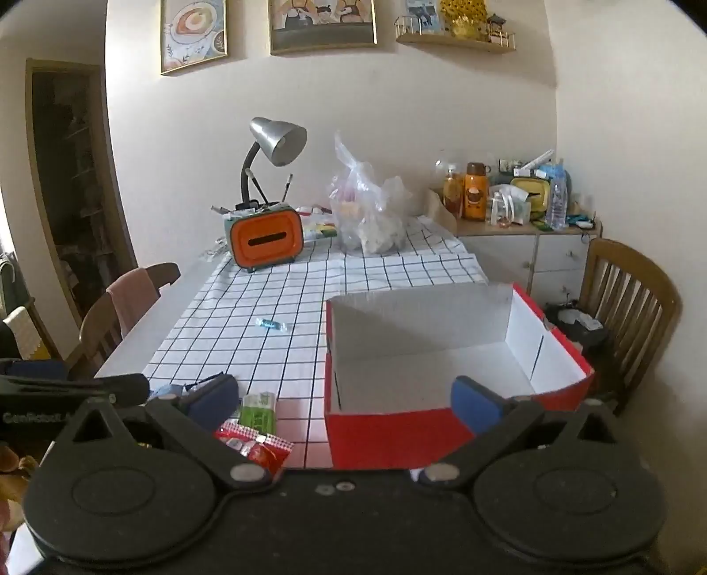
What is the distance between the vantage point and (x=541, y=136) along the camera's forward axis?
104.9 centimetres

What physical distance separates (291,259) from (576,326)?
922mm

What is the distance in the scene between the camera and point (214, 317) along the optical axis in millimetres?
639

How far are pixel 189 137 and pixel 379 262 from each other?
0.892 metres

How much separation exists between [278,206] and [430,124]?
2.207 feet

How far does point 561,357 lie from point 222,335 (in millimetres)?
545

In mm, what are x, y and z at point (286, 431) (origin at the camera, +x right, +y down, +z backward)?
(-76, 160, -380)

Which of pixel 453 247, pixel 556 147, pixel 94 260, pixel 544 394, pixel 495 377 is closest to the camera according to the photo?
pixel 544 394

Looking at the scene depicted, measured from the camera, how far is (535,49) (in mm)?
871

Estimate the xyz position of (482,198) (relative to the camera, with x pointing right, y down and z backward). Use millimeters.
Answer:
(433, -331, -953)

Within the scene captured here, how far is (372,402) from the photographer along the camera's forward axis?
41.2 cm

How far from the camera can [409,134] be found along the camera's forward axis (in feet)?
3.514

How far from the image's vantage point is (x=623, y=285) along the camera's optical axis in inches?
32.03

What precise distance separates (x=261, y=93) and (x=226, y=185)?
0.374 metres

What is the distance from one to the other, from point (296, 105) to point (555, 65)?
108.1cm

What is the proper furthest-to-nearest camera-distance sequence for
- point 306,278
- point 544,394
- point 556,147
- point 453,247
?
1. point 556,147
2. point 453,247
3. point 306,278
4. point 544,394

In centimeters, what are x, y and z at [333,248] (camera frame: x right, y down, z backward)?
(-3.8, -14.9, -91.7)

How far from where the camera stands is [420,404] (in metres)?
0.400

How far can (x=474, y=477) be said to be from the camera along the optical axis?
5.5 centimetres

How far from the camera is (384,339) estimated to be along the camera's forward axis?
1.558 feet

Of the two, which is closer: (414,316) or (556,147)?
(414,316)

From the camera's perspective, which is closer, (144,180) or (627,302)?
(627,302)

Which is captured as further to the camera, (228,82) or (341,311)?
(228,82)
